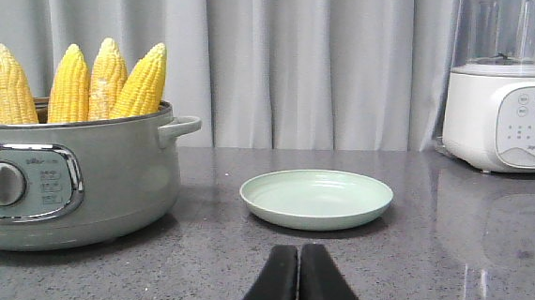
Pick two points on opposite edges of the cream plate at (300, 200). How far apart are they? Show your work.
Real size ≈ 18.6 cm
Opposite edges: (243, 200), (390, 200)
Size in the image = 390 - 243 = 147 px
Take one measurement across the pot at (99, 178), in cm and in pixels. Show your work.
Real size ≈ 12.2 cm
Opposite edges: (91, 122), (108, 239)
Size in the image = √((108 - 91)² + (239 - 122)²) = 118 px
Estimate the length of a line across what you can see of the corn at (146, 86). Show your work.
Real size ≈ 4.2 cm
Opposite edges: (129, 77), (161, 94)
Size in the image = √((161 - 129)² + (94 - 77)²) = 36 px
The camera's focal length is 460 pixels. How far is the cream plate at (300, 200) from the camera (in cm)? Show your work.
Depth = focal length · real size / size in the image = 460 · 18.6 / 147 = 58.2 cm
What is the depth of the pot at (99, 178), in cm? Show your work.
Depth = focal length · real size / size in the image = 460 · 12.2 / 118 = 47.6 cm
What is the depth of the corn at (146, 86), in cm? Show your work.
Depth = focal length · real size / size in the image = 460 · 4.2 / 36 = 53.7 cm
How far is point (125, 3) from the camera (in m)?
0.890
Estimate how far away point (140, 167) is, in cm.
48.5
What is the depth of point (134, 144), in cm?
47.7
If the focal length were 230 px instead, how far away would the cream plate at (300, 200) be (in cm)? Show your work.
Depth = focal length · real size / size in the image = 230 · 18.6 / 147 = 29.1 cm
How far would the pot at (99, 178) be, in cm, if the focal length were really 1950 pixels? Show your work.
Depth = focal length · real size / size in the image = 1950 · 12.2 / 118 = 201.6 cm
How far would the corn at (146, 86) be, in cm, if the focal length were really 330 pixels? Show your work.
Depth = focal length · real size / size in the image = 330 · 4.2 / 36 = 38.5 cm
